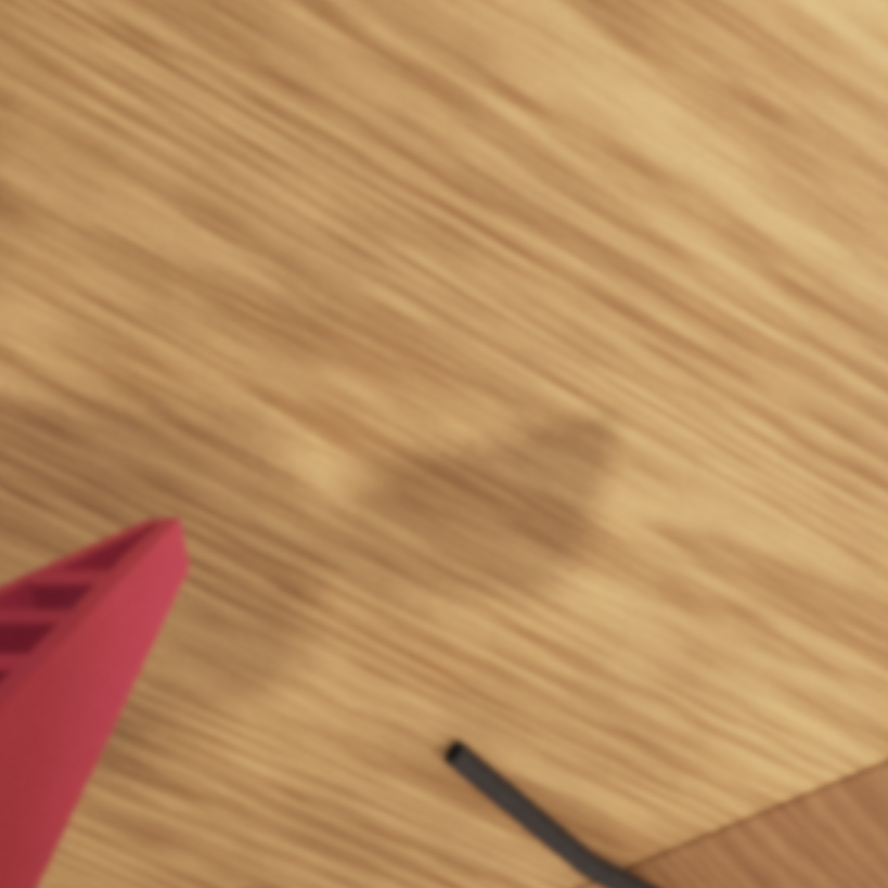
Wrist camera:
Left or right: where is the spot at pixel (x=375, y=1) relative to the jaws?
left
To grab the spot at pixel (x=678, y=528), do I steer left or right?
right
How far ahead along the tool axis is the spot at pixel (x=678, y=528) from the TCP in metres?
0.080 m
